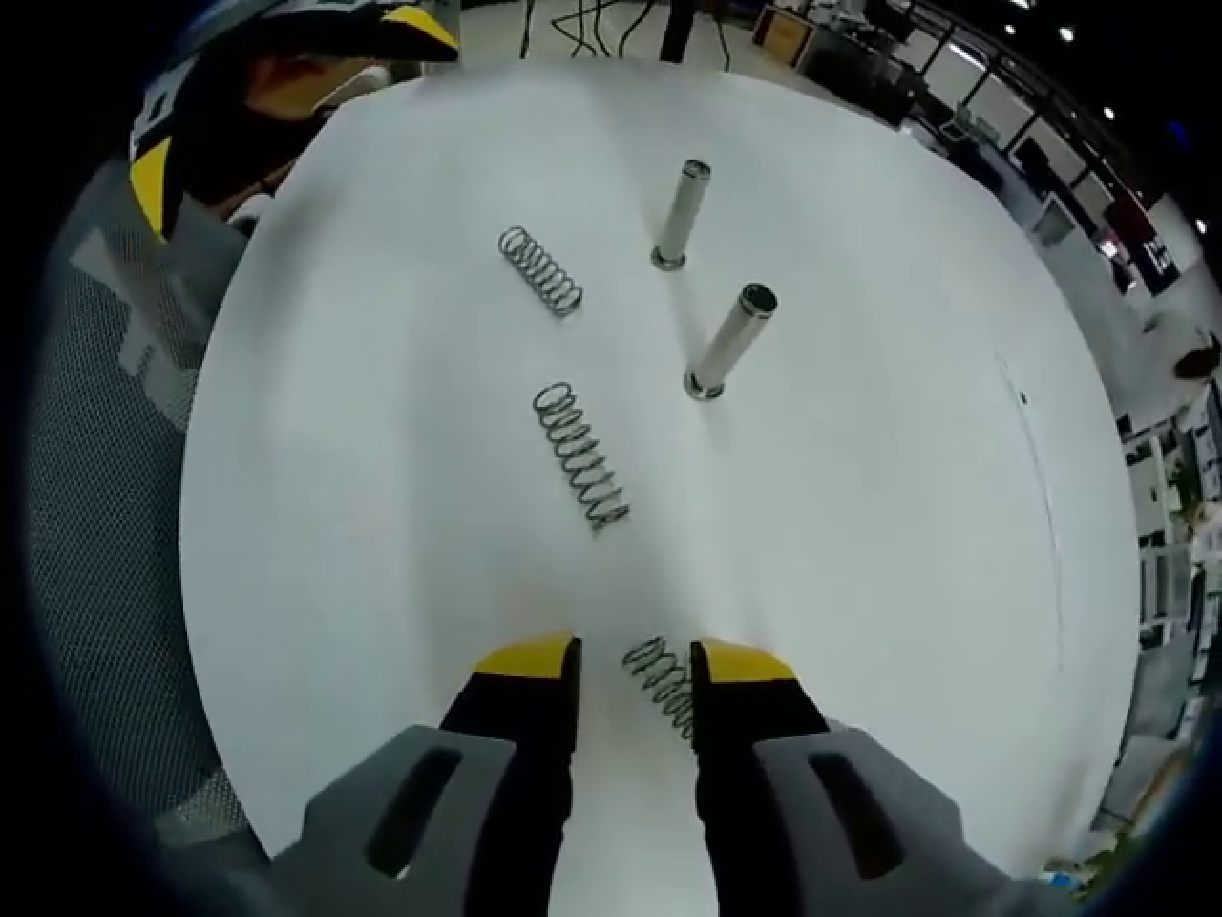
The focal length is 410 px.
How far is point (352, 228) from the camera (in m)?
0.165
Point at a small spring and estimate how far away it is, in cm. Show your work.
Pixel: (575, 447)
Edge pixels: (546, 387), (612, 520)
Apparent span = sqrt((612 - 546)^2 + (520 - 387)^2) = 148 px
Physical span ≈ 5.7 cm
Distance from the camera = focal length * physical span / apparent span = 410 * 5.7 / 148 = 15.8 cm
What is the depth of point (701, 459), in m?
0.153
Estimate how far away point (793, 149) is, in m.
0.253
